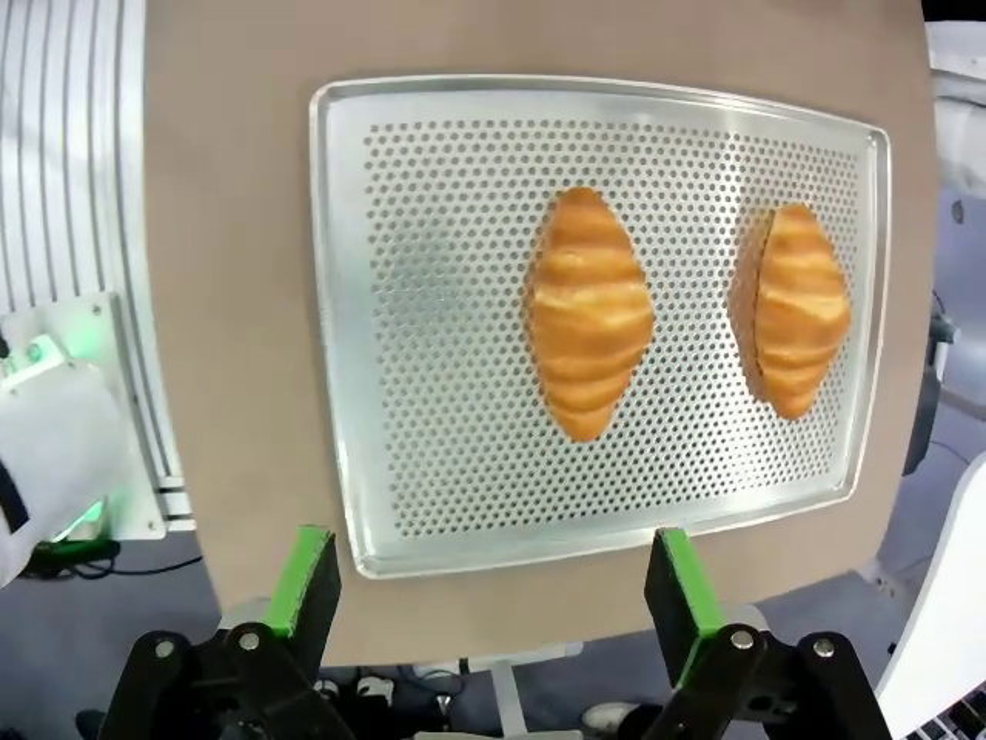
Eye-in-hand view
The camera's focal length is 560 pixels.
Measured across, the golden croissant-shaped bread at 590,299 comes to 69 mm.
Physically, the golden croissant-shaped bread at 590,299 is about 144 mm in length.
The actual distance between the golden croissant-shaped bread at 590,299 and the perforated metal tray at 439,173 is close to 111 mm.
